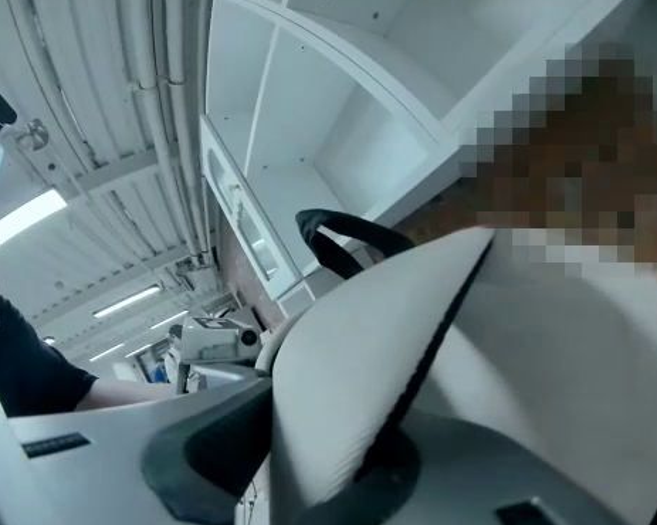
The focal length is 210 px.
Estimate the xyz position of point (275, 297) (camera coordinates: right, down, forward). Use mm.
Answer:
(-177, 118, 705)

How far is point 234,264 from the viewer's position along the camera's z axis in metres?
2.561

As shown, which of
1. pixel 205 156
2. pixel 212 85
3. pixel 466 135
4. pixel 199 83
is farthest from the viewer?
pixel 199 83

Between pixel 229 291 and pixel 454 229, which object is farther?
pixel 229 291

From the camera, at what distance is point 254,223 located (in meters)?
0.569

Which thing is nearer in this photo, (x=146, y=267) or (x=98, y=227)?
(x=98, y=227)

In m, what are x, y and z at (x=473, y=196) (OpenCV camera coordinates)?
(0.317, -0.143, 0.430)

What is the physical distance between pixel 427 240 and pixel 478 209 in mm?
154

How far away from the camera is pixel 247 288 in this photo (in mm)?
2508

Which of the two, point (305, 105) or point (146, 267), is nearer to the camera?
point (305, 105)

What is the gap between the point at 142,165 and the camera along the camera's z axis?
1.243 meters

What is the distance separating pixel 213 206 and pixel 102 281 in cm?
228.2

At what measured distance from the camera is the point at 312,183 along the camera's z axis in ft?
2.083

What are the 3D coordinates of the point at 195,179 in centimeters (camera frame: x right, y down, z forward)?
(-108.0, -71.4, 151.3)

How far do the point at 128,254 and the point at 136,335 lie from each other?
5.865 feet

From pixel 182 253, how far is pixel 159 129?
2.405 metres

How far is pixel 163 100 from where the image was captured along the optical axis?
0.964 meters

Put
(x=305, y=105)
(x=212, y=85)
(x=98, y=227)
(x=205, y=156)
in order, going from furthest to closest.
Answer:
1. (x=98, y=227)
2. (x=205, y=156)
3. (x=212, y=85)
4. (x=305, y=105)

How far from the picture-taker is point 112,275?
223.4cm

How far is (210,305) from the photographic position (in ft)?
9.893

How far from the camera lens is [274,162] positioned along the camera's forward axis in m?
0.555

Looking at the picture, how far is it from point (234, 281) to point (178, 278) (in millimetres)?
1139

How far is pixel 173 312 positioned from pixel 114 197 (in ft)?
7.828
